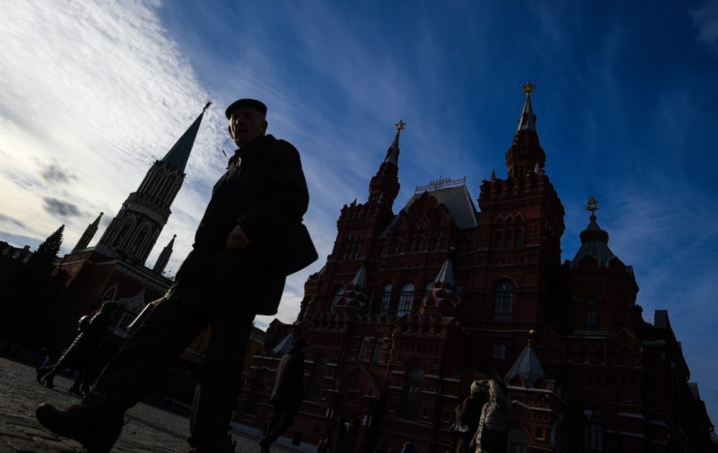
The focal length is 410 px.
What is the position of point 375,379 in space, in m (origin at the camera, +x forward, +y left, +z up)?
(23.78, -0.97, -8.82)

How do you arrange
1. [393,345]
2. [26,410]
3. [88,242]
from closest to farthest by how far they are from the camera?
[26,410] < [393,345] < [88,242]

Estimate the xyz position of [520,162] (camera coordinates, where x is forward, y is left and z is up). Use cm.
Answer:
(3095, -1210, 480)

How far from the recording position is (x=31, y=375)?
35.8 ft

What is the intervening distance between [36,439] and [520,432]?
64.0 feet

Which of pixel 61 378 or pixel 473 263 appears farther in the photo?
pixel 473 263

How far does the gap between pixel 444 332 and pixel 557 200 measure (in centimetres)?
1363

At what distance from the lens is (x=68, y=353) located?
841 cm

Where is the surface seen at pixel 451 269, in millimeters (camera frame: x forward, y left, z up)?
(26547, -5986, -2773)

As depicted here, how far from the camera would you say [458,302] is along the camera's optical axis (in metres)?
26.3

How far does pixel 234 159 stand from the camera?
3.77 metres

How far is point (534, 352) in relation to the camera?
2164cm

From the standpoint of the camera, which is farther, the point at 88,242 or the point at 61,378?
the point at 88,242

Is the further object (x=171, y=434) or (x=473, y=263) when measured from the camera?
(x=473, y=263)

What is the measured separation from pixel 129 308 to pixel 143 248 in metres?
11.0

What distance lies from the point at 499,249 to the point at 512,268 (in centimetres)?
164

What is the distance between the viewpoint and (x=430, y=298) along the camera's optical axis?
2470 centimetres

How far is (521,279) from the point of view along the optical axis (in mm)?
24594

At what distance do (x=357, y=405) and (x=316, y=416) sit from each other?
2849 mm

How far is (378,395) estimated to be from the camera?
22.6 metres

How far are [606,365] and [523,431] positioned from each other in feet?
19.2

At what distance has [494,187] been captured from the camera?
28.9 m

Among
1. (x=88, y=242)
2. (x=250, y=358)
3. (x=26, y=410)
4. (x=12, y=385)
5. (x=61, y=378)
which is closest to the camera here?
(x=26, y=410)
